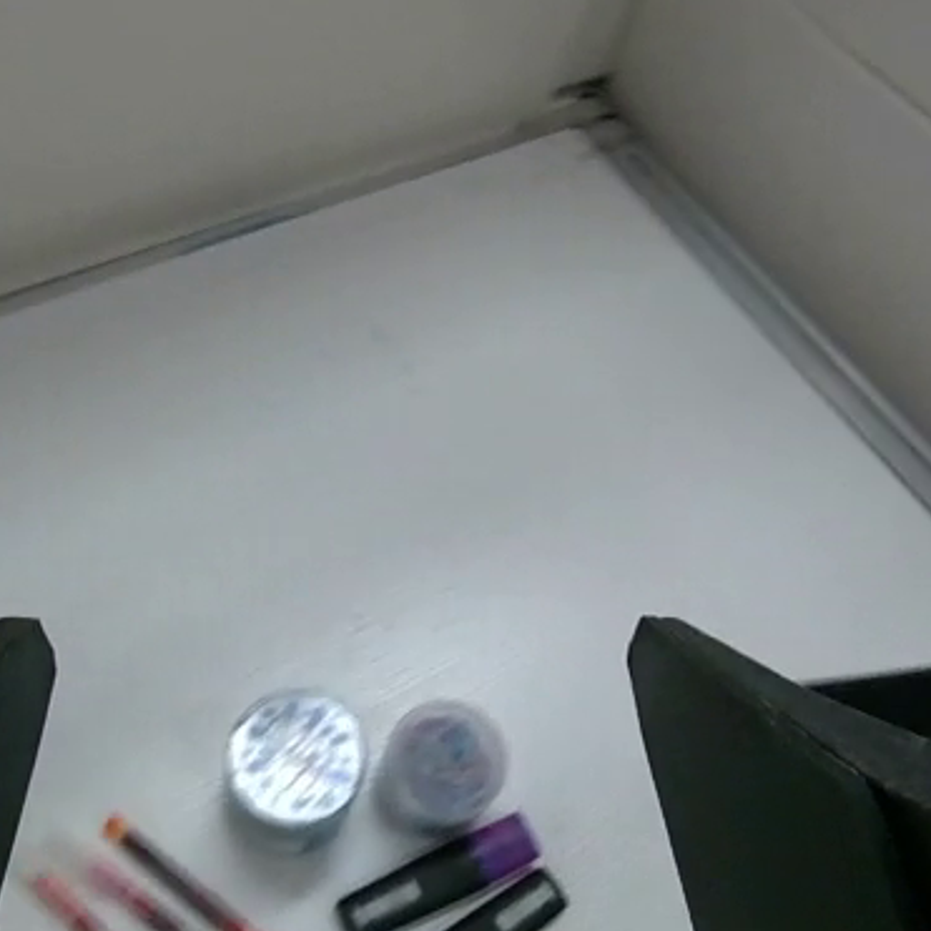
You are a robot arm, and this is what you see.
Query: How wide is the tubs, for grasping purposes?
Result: 6.3cm.
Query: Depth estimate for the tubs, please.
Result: 44.8cm.
